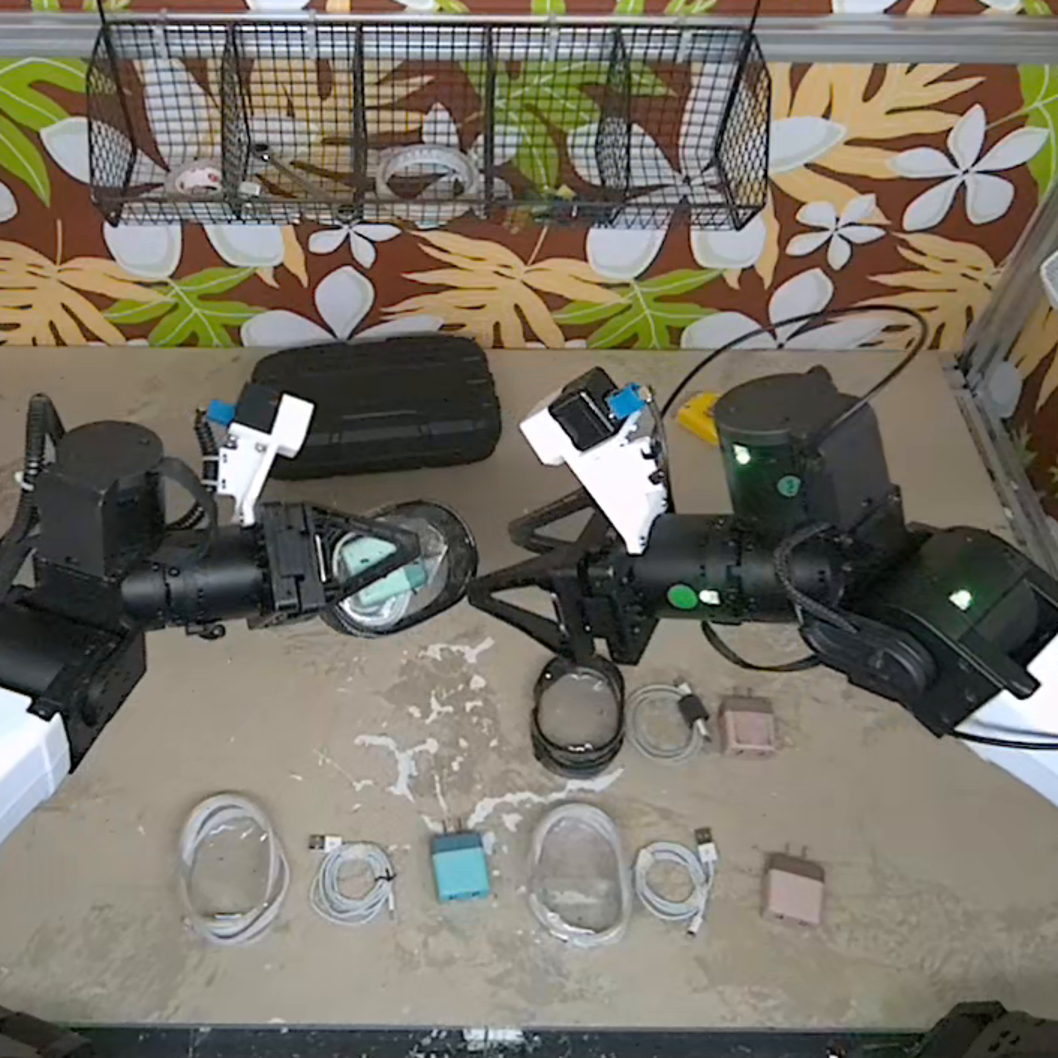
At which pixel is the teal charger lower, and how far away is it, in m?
(460, 862), 0.864 m
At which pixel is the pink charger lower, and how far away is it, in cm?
(794, 883), 85.5 cm
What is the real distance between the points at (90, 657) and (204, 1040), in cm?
41.9
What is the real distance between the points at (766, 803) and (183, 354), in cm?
76.8
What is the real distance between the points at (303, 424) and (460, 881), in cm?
40.2
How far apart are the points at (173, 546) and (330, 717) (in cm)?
38.1
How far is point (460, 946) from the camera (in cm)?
84.3
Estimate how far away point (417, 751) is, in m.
0.939
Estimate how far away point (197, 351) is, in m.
1.260
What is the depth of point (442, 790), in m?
0.922
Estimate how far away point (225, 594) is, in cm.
63.4
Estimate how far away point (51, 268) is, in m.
1.181
